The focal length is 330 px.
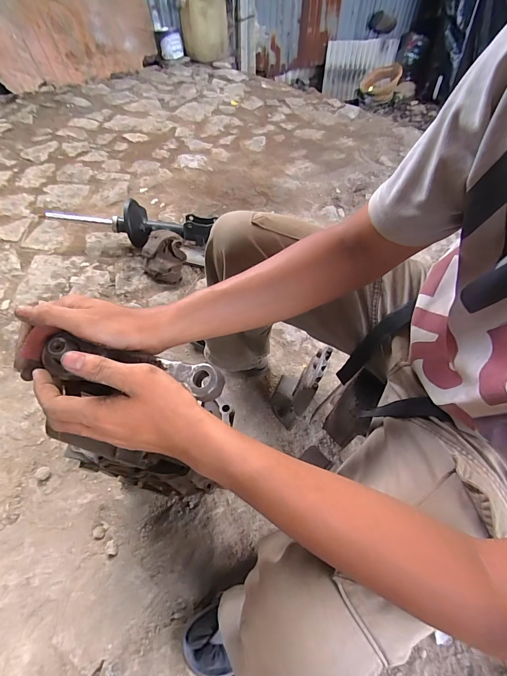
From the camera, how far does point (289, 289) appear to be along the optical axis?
35.8 centimetres

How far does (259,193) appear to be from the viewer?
1.449 meters

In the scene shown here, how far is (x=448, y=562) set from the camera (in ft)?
0.726

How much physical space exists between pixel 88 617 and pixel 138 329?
626mm

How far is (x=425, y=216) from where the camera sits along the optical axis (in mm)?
286

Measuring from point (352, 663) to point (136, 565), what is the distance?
561 mm

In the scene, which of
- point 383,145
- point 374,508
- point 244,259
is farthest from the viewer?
point 383,145

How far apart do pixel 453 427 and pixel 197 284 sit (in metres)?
0.881

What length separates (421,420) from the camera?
39.8 cm

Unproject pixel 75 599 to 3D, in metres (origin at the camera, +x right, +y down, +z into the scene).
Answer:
(-0.336, 0.495, 0.630)

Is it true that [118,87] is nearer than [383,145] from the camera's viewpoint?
No

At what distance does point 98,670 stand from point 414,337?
0.760m

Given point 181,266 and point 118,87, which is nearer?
point 181,266

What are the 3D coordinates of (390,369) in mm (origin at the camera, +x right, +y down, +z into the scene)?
(191, 44, 464)

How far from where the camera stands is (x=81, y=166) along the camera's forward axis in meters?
1.563

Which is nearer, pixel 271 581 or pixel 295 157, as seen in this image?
pixel 271 581

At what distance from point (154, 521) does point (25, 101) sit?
2.319m

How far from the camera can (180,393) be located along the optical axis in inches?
10.57

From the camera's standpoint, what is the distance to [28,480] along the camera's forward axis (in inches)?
29.61

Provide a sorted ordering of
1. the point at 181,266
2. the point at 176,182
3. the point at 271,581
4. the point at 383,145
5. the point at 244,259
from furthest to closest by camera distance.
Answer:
1. the point at 383,145
2. the point at 176,182
3. the point at 181,266
4. the point at 244,259
5. the point at 271,581

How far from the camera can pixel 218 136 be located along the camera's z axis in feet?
5.749

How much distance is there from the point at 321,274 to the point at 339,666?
0.323 m

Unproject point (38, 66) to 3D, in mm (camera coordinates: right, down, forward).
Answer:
(-1268, -1605, 1967)
